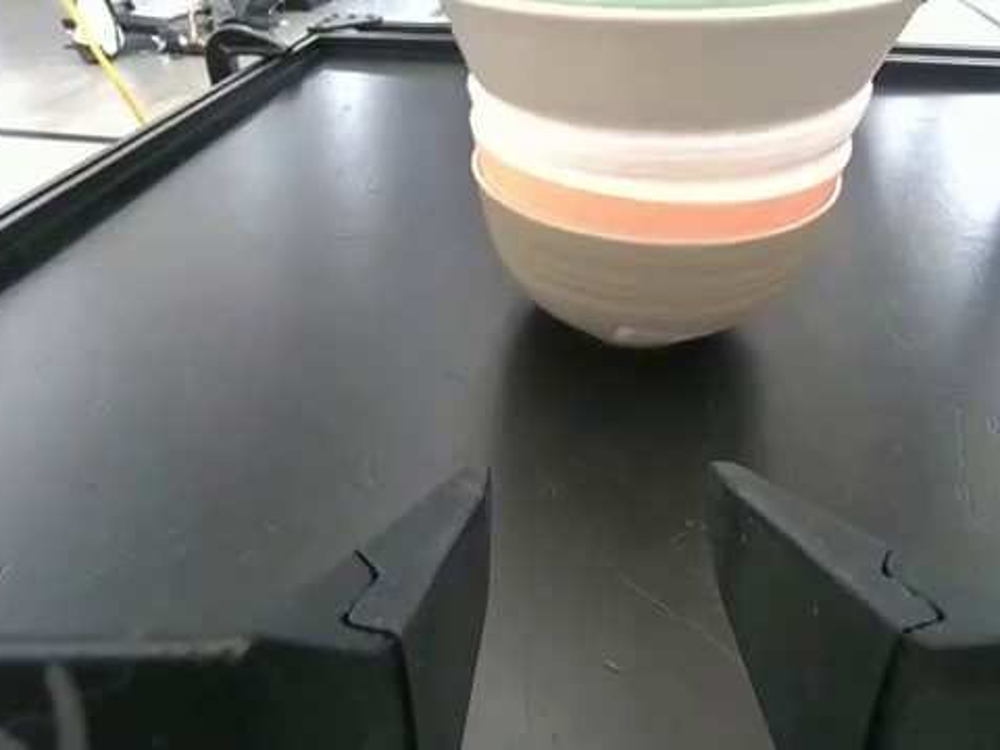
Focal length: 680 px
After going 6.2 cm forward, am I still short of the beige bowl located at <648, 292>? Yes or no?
yes
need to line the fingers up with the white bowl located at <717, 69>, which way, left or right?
right
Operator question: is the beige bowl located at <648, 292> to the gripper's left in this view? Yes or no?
no
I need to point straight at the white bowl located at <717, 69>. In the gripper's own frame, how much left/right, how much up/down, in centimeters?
right 3.8 cm; up 7.3 cm
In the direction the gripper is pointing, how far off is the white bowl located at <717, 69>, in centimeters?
~10.7 cm
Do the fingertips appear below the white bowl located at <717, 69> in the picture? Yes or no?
yes
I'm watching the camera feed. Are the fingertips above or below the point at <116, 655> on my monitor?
above
